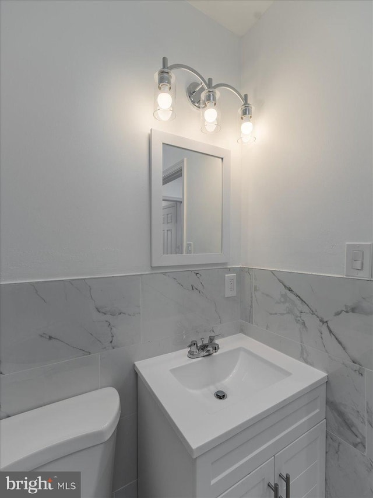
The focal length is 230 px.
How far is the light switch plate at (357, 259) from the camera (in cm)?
83.7
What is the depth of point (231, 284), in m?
1.29
